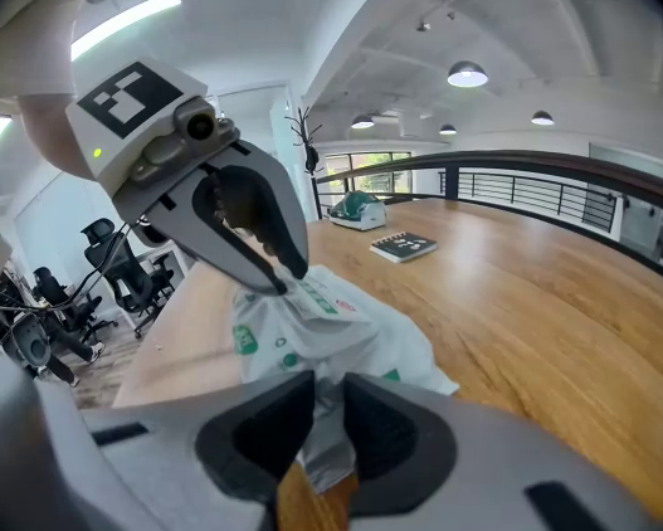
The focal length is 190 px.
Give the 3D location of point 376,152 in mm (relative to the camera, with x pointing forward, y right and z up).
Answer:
(6356, 1640, 4128)

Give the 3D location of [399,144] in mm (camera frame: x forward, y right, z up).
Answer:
(5903, 2358, 4282)

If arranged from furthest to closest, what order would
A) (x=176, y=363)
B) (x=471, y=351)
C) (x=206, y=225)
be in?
(x=176, y=363) → (x=471, y=351) → (x=206, y=225)

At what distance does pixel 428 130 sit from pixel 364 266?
7.509m

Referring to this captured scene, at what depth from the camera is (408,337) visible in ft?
0.415

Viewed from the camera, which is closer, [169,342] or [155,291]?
[169,342]

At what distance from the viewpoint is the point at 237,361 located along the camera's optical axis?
6.34 inches

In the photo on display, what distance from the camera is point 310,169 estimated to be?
80.66 inches

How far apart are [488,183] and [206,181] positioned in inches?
318.39

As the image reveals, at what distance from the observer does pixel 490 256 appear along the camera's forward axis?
0.873ft

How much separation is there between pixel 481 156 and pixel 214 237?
0.996 m

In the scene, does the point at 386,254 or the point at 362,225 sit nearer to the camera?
the point at 386,254

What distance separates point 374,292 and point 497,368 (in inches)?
5.98

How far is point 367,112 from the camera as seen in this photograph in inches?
187.73

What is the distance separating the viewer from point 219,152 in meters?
0.115

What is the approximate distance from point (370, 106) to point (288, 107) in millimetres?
3855

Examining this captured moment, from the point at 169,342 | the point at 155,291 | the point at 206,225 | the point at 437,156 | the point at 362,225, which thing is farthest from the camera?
the point at 155,291

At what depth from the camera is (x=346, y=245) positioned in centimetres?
40.0

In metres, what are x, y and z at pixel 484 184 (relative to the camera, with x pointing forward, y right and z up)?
(5.409, 5.372, 2.954)

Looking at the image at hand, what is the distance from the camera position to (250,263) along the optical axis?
4.03 inches

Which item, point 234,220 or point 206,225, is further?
point 234,220

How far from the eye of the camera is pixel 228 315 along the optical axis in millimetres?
236

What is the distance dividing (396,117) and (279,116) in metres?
3.972
